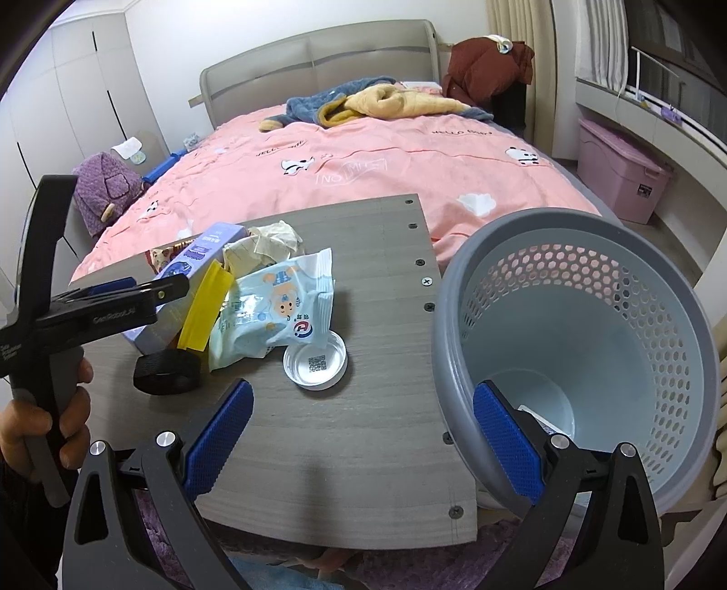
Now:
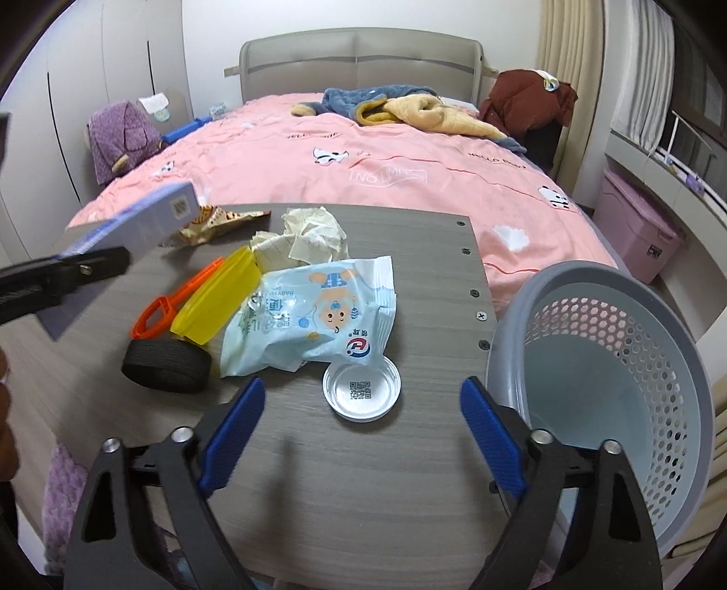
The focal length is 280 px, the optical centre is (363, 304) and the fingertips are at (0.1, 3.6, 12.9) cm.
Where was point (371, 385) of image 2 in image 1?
[326, 358]
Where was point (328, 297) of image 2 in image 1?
[278, 293]
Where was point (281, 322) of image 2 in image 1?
[245, 319]
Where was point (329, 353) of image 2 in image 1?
[282, 337]
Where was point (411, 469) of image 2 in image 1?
[365, 425]
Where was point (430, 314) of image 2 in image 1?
[378, 288]
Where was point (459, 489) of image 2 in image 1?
[412, 440]
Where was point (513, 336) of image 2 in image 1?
[446, 303]
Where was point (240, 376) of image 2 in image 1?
[221, 368]
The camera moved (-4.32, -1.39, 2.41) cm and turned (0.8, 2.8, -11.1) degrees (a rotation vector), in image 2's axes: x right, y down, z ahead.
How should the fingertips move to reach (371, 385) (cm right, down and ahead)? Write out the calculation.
Match in image 1: (326, 358)
Lens distortion: small
Without the rotation = (326, 358) rotated by (-0.8, -2.8, 11.1) degrees = (302, 353)
Disparity in x = 302 - 371 = -69 px
Pixels from centre = 302 - 363 = -61 px
Depth = (focal length · move right - pixels from centre · move ahead) / disparity = (280 · (-4.32) - (-61) · 2.41) / (-69) = (-1209.6 - (-147.01)) / (-69) = -1062.59 / (-69) = 15.4 cm
Right of the camera ≈ 0.4 cm
Down from the camera ≈ 4.6 cm
From the fingertips = (right, down, depth) - fingertips = (0.4, 4.6, 15.4) - (0.1, 3.6, 12.9) = (0.3, 1.0, 2.5) cm
Would the fingertips close on that exact spot? no
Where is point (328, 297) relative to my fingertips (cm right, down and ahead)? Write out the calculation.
Match in image 1: (278, 293)
Lens distortion: small
Without the rotation = (278, 293) rotated by (-0.8, -2.8, 11.1) degrees = (266, 279)
Disparity in x = 266 - 328 = -62 px
Pixels from centre = 266 - 363 = -97 px
Depth = (focal length · move right - pixels from centre · move ahead) / disparity = (280 · (-4.32) - (-97) · 2.41) / (-62) = (-1209.6 - (-233.77)) / (-62) = -975.83 / (-62) = 15.7 cm
Right of the camera = (x - centre x) · depth / focal length = (328 - 363) · 15.7 / 280 = -2.0 cm
Down from the camera = (y - centre y) · depth / focal length = (297 - 304) · 15.7 / 280 = -0.4 cm
From the fingertips = (right, down, depth) - fingertips = (-2.0, -0.4, 15.7) - (0.1, 3.6, 12.9) = (-2.1, -4.0, 2.8) cm
Would the fingertips close on that exact spot? no
